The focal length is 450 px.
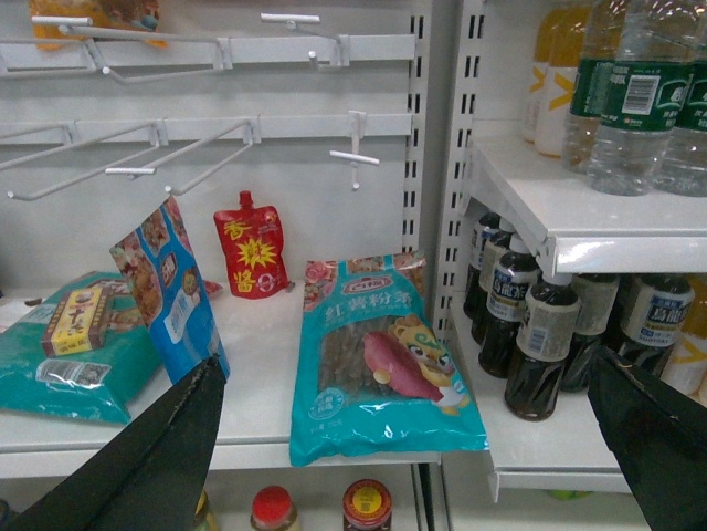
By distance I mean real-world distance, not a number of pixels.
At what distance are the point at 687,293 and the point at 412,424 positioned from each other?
0.35 metres

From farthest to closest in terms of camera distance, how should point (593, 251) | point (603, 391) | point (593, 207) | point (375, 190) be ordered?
point (375, 190)
point (593, 207)
point (593, 251)
point (603, 391)

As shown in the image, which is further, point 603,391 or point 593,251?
point 593,251

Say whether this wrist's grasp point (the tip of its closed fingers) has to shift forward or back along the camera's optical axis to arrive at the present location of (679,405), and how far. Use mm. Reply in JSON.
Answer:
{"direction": "back", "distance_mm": 22}

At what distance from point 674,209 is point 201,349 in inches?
19.78

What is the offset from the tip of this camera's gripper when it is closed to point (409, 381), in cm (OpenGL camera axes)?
(4.2, -9.6, -39.6)

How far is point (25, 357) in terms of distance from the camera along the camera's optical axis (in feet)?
1.64

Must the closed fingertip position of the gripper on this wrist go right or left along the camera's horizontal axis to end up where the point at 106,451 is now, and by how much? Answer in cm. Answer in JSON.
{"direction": "left", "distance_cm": 5.0}

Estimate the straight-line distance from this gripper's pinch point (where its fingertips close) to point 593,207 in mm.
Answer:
382

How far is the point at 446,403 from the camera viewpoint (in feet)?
1.57

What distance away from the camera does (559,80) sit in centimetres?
51.3

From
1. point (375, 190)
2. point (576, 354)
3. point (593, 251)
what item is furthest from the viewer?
point (375, 190)

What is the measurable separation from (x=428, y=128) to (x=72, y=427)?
60.9cm

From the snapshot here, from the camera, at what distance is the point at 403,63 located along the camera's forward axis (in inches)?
24.20

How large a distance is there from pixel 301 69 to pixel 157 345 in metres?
0.41

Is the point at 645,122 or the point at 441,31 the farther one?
the point at 441,31

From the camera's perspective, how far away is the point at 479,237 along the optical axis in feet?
2.25

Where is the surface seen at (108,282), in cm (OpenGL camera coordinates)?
(-36.6, -1.1, -63.4)

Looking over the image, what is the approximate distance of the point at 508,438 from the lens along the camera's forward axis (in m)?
0.54

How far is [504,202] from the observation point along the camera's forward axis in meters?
0.49

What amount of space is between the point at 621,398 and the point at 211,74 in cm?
64.4

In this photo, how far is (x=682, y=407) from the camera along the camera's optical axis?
7.7 cm

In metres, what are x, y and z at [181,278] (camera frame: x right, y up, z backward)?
(-0.202, -0.004, -0.492)

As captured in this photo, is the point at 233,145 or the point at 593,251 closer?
the point at 593,251

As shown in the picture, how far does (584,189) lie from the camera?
455 millimetres

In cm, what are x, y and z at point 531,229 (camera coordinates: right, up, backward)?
(15.1, 4.1, -39.9)

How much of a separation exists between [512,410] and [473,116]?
42.1 centimetres
